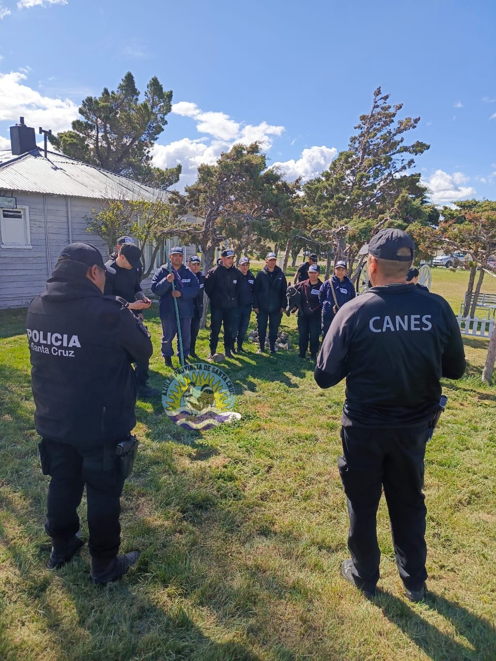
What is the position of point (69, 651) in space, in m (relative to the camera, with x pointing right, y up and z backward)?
(-0.91, -1.64, -2.05)

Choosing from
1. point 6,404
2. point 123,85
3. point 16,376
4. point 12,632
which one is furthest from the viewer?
point 123,85

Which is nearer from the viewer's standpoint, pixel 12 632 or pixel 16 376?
pixel 12 632

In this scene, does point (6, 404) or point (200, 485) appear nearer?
point (200, 485)

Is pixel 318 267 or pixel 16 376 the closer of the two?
pixel 16 376

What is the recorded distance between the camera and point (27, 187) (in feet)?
39.4

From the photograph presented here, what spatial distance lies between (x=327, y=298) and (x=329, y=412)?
2.67 metres

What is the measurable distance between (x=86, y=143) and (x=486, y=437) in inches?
1106

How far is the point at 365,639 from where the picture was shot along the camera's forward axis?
2209 mm

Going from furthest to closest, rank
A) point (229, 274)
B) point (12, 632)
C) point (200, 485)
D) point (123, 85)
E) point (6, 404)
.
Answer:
point (123, 85) > point (229, 274) > point (6, 404) > point (200, 485) > point (12, 632)

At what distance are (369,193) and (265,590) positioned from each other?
1210 cm

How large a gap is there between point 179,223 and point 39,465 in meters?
7.95

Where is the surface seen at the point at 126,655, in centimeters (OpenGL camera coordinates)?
(-62, -167, -205)

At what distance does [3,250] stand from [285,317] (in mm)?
8664

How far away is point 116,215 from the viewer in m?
12.9

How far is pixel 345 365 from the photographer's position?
232 centimetres

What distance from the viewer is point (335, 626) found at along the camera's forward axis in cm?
228

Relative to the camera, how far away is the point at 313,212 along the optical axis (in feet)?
39.5

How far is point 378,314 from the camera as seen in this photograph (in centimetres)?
216

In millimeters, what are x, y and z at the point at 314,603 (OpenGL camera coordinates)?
(403, -1659, -2426)

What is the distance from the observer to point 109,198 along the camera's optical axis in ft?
45.4

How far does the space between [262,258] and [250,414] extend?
8611 mm

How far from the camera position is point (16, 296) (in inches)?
482
